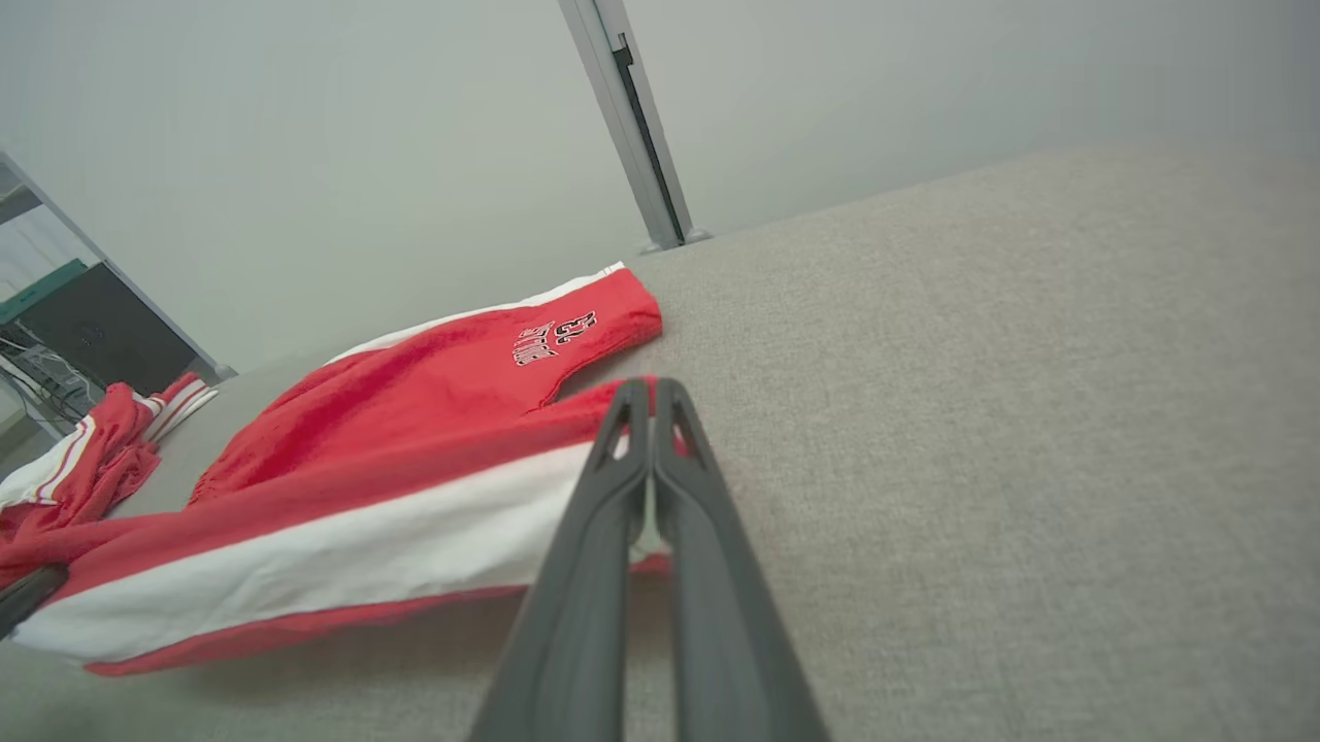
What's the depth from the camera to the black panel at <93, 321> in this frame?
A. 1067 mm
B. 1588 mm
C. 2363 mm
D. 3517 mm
B
